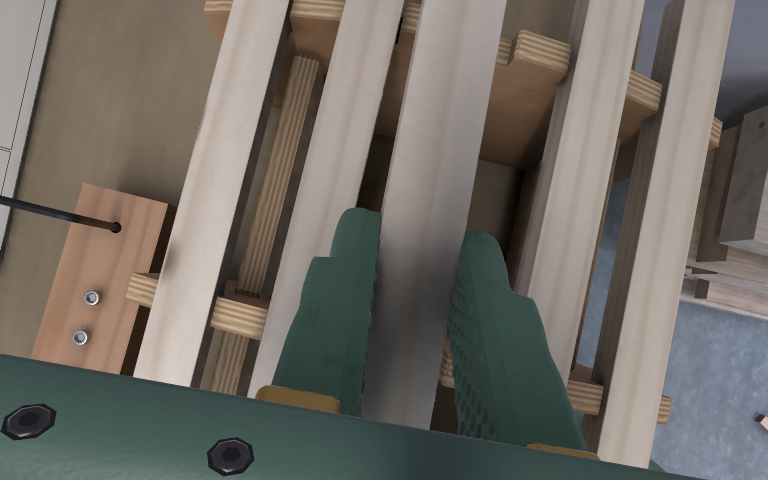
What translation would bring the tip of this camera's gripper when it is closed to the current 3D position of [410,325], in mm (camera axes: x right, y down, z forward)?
(-2, 19, -13)

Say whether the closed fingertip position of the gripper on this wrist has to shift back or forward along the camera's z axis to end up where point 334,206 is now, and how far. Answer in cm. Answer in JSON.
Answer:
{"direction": "forward", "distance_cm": 5.0}

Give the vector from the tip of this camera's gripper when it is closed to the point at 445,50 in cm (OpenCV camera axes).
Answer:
(0.8, -5.4, -0.7)

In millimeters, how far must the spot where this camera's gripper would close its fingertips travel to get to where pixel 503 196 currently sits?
233

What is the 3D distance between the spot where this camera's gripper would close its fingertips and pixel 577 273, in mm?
86

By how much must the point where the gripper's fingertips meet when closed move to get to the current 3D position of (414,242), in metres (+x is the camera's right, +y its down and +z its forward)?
(-0.001, -0.002, -0.012)

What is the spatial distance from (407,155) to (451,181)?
0.013 m

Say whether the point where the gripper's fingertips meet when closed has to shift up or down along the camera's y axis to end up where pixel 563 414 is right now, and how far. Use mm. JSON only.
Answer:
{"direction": "down", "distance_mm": 26}

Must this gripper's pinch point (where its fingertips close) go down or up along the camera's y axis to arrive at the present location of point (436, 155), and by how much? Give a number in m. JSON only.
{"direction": "up", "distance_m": 0.025}

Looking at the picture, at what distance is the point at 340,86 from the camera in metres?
0.206

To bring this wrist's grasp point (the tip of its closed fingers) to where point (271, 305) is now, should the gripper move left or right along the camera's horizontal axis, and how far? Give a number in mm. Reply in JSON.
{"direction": "left", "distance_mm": 49}

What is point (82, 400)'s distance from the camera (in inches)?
2.34

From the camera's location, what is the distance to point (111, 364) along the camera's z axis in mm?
299

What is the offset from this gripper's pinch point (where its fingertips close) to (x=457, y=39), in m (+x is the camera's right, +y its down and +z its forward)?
(0.011, -0.057, -0.007)

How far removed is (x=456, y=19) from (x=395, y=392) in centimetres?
9.9

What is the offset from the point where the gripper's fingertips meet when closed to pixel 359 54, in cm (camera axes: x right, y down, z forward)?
(-1.8, -7.4, 5.5)

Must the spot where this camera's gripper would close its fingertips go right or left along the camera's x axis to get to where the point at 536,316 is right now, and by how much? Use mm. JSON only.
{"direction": "right", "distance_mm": 24}

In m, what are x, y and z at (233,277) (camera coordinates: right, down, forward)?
(-0.098, 0.024, 0.356)

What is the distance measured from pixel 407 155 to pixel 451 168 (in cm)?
1.2

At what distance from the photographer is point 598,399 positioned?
0.221 metres
